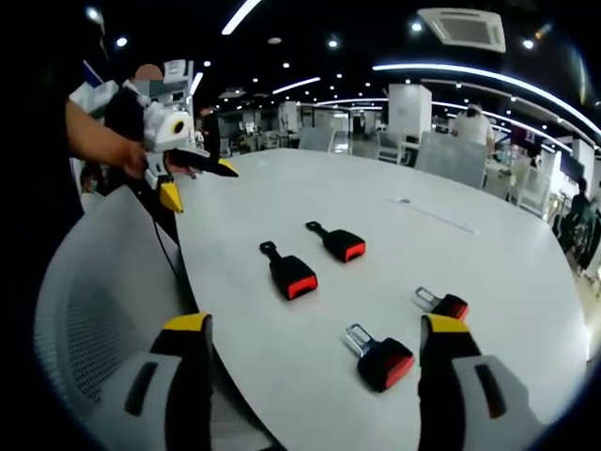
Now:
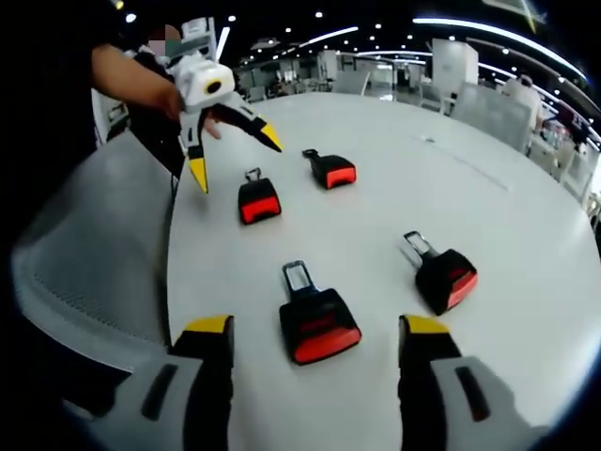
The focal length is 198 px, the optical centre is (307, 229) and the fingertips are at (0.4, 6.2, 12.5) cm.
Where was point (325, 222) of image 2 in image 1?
[354, 290]
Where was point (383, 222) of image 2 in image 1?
[395, 283]
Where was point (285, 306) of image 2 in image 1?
[363, 357]
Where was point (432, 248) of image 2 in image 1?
[435, 296]
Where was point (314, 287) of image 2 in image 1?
[374, 339]
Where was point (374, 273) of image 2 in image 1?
[403, 322]
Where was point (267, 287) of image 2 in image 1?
[333, 349]
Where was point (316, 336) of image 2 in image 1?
[394, 368]
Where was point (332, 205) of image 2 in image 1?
[352, 275]
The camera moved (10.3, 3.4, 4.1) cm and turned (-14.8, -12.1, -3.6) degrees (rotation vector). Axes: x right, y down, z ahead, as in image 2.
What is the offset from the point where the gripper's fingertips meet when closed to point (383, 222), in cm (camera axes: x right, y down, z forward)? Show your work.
Same point in image 1: (395, 283)
Lens distortion: too large to triangulate
Depth ≈ 21.9 cm
Right of the camera ≈ 8.9 cm
Down from the camera ≈ -0.9 cm
From the fingertips = (right, down, depth) − fingertips = (8.9, -0.9, 21.9) − (0.4, 6.2, 12.5) = (8.5, -7.1, 9.4) cm
If I closed now, would that point be between the fingertips? no
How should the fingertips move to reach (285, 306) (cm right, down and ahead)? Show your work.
Same point in image 1: (363, 357)
Lens distortion: too large to triangulate
Depth ≈ 13.7 cm
Right of the camera ≈ -1.6 cm
Down from the camera ≈ 5.6 cm
From the fingertips = (right, down, depth) − fingertips = (-1.6, 5.6, 13.7) − (0.4, 6.2, 12.5) = (-2.0, -0.6, 1.2) cm
If I closed now, would that point be between the fingertips? maybe
